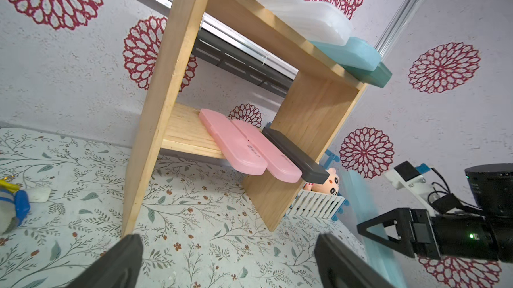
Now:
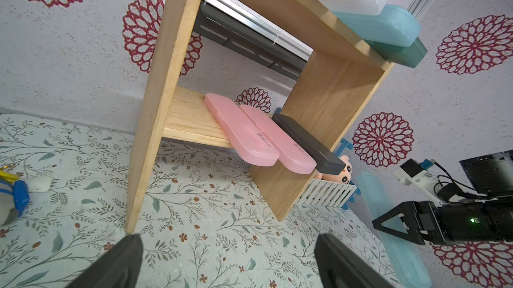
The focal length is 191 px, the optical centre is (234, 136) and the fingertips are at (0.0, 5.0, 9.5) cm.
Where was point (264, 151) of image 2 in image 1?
[254, 161]
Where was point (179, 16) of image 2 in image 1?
[179, 43]
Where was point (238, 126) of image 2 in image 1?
[230, 138]
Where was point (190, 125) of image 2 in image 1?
[186, 137]
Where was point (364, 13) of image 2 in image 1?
[333, 43]
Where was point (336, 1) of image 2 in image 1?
[311, 33]
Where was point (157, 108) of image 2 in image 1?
[157, 122]
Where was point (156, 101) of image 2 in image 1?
[156, 116]
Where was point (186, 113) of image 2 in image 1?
[182, 127]
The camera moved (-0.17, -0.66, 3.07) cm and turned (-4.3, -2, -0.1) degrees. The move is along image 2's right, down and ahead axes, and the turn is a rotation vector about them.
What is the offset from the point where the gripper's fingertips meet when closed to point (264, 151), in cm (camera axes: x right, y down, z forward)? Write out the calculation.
Match in image 1: (254, 161)
Lens distortion: small
With the camera's turn undone = (254, 161) rotated by (4.3, 2, 0.1) degrees = (261, 147)
Parallax in y = 147 − 151 = -4 px, too small to triangulate
Depth by eye ≈ 29.8 cm
Right of the camera = (x − centre x) × depth / focal length = (264 − 234) × 29.8 / 191 = 4.7 cm
Down from the camera = (y − centre y) × depth / focal length = (151 − 136) × 29.8 / 191 = 2.3 cm
From the fingertips = (right, down, depth) − fingertips = (4.7, 2.3, 29.8) − (0.0, 5.0, 9.5) = (4.7, -2.7, 20.3) cm
Is that point where the fingertips would close? no
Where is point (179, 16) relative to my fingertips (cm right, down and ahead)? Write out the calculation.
Match in image 1: (179, 43)
Lens distortion: small
With the camera's turn undone = (179, 43) rotated by (4.3, 2, 0.1) degrees = (184, 25)
Parallax in y = 25 − 16 = 9 px, too small to triangulate
Depth by eye ≈ 21.1 cm
Right of the camera ≈ -6.0 cm
Down from the camera ≈ -12.5 cm
From the fingertips = (right, down, depth) − fingertips = (-6.0, -12.5, 21.1) − (0.0, 5.0, 9.5) = (-6.0, -17.5, 11.6) cm
Is that point where the fingertips would close? no
